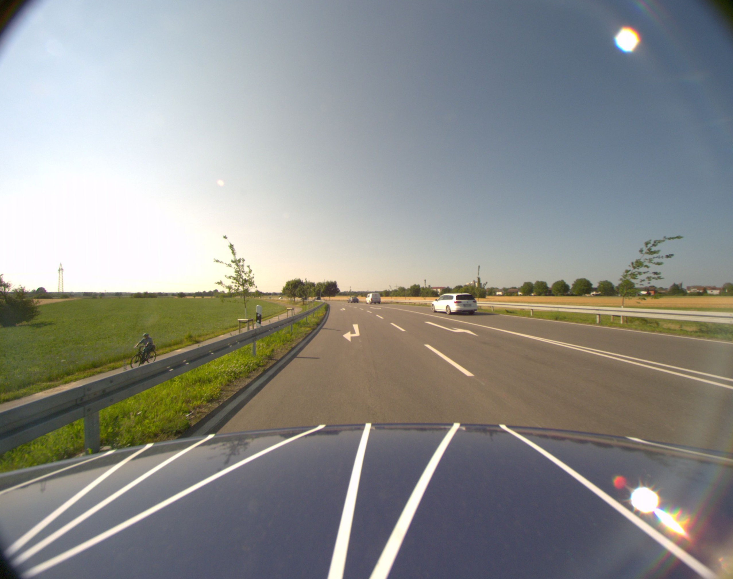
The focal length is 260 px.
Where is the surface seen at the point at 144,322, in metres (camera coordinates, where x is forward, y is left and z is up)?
(35.23, 29.86, -4.44)

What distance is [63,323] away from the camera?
3333cm

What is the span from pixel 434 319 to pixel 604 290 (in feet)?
31.6

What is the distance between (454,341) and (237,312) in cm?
5235

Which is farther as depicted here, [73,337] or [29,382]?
[73,337]

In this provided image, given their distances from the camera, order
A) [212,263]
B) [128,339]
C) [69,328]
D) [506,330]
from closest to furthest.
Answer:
1. [506,330]
2. [212,263]
3. [128,339]
4. [69,328]

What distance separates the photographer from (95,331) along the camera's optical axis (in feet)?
84.2

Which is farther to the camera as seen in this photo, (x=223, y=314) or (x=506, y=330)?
(x=223, y=314)

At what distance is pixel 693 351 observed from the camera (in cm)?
647

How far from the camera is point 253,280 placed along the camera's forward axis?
14.3 metres

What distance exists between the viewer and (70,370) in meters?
12.3

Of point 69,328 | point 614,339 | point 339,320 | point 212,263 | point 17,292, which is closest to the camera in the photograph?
point 614,339

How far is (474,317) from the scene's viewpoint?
16605 millimetres

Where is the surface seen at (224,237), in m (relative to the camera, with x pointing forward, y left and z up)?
(13.19, 7.12, 2.60)

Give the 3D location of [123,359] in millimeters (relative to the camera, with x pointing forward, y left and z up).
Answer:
(15239, 14138, -4081)

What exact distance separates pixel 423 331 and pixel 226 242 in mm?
10716

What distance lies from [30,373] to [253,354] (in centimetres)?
1333

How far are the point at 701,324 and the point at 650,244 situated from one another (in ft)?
26.4

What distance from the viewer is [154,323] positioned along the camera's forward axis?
3461 cm

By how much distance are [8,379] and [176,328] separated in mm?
19169

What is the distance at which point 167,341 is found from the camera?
19712mm

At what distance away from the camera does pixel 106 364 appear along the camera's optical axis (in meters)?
14.2

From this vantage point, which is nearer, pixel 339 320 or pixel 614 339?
pixel 614 339
